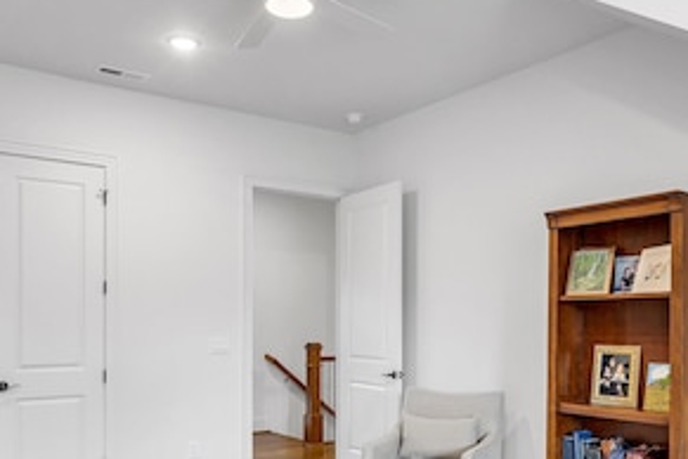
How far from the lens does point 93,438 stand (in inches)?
168

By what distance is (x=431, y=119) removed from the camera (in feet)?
16.4

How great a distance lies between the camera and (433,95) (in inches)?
190

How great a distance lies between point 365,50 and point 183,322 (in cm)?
214

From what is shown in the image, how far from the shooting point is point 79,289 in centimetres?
436

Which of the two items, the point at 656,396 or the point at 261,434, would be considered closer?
the point at 656,396

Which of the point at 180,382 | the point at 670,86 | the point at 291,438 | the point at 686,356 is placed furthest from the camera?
the point at 291,438

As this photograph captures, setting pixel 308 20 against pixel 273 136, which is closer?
pixel 308 20

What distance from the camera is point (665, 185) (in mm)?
3488

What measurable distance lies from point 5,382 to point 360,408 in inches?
93.3

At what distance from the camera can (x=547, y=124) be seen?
4153mm

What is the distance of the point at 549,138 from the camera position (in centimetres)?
413

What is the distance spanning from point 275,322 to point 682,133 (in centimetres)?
497

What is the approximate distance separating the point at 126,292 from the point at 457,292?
217 cm

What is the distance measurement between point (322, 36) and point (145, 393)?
2494 millimetres

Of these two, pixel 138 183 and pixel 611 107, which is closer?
pixel 611 107

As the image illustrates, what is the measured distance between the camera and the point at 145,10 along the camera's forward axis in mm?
3586

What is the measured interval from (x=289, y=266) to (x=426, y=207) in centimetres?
307

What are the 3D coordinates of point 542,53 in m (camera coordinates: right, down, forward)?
(1.13, -0.98, 4.08)

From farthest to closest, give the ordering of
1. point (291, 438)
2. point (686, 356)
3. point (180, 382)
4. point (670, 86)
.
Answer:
point (291, 438) → point (180, 382) → point (670, 86) → point (686, 356)

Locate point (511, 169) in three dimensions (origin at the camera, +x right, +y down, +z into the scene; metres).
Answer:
(1.04, -0.35, 4.35)

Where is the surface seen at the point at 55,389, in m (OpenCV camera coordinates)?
(-1.76, 0.99, 4.19)

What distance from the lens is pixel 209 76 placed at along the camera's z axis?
4.47m
